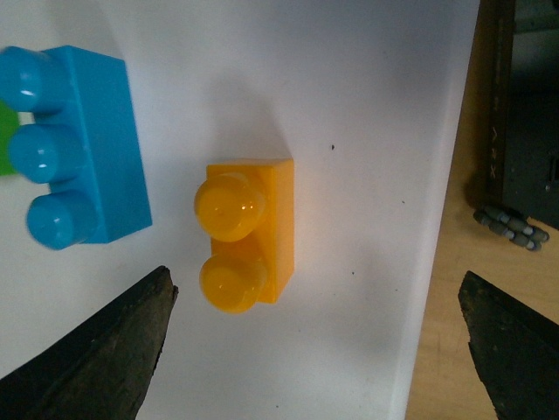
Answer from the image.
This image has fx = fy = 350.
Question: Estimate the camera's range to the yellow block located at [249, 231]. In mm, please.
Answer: 132 mm

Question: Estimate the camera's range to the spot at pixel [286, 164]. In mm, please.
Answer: 158 mm

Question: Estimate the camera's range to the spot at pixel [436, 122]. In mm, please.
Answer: 151 mm

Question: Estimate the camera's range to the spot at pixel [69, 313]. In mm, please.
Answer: 252 mm

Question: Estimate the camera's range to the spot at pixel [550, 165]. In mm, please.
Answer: 133 mm

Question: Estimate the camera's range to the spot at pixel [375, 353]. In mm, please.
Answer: 188 mm

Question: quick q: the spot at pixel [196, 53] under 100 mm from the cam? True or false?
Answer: false

